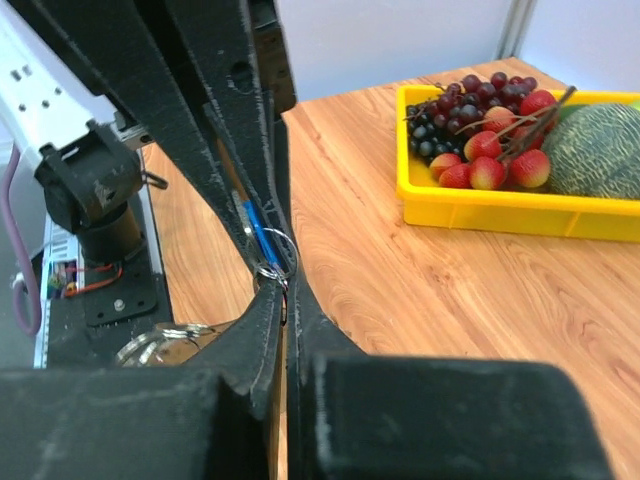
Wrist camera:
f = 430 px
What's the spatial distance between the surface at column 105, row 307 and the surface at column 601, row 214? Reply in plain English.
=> The distance is about 51.6 centimeters.
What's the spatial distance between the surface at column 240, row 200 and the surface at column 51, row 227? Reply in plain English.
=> The distance is about 47.1 centimeters.
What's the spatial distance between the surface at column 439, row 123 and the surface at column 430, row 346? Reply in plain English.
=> The distance is about 30.0 centimeters.
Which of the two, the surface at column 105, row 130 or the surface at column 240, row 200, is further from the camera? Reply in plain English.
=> The surface at column 105, row 130 is the more distant one.
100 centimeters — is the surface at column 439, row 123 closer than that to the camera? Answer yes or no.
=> yes
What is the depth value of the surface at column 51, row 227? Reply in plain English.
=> About 50.2 centimeters.
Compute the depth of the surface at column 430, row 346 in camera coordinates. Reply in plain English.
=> Approximately 40.3 centimeters.
